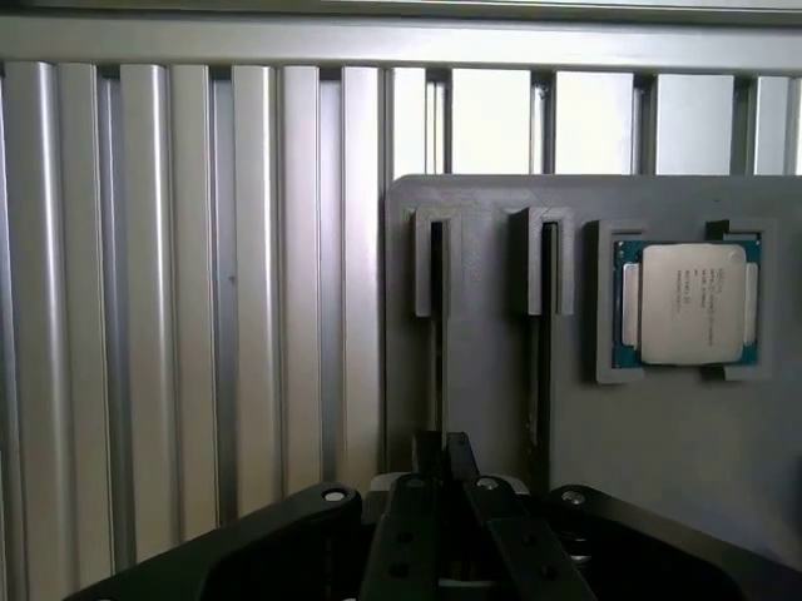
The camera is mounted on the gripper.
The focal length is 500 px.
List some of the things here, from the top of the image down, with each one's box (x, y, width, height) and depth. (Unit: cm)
gray plastic tray: [385, 177, 417, 390], 18.1 cm
computer processor chip: [639, 243, 108, 123], 17.0 cm

